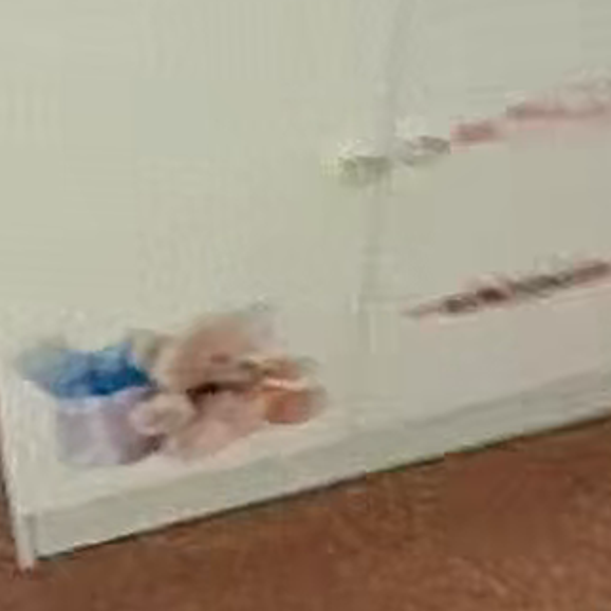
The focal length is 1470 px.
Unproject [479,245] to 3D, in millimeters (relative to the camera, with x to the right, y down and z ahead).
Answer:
(174, -61, 1509)

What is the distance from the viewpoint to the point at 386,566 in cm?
167.3

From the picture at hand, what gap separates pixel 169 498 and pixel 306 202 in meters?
0.400

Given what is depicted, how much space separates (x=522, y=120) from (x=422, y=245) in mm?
181

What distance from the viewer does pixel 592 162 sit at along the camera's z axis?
143.1cm

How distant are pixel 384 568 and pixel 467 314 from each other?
1.032 ft

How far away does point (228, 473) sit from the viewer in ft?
5.152

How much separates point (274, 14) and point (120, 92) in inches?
5.85

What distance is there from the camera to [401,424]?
5.272 ft

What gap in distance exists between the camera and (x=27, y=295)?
134.2cm

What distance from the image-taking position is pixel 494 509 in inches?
67.70

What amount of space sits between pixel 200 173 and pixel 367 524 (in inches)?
21.56

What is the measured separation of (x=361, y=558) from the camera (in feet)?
5.501

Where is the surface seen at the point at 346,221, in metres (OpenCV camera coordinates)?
(0.039, -0.082, 1.425)

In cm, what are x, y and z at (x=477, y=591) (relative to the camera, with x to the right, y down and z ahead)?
(18.4, 30.8, 166.3)

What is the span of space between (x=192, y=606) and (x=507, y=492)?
15.05 inches

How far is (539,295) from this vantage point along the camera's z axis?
157.1 centimetres

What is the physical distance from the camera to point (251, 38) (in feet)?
4.045
